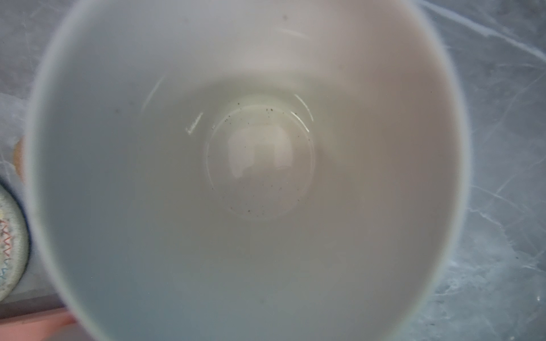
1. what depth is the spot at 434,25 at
approx. 5.3 in
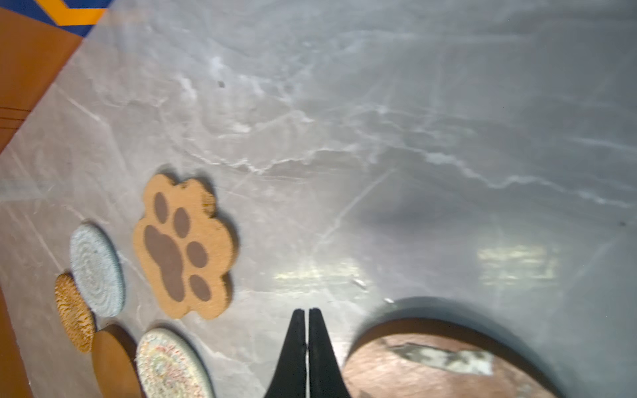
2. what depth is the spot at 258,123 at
approx. 5.6 in
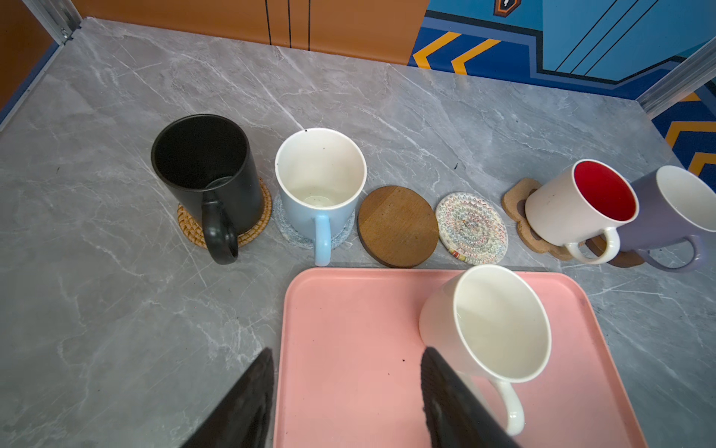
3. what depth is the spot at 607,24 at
approx. 18.4 in
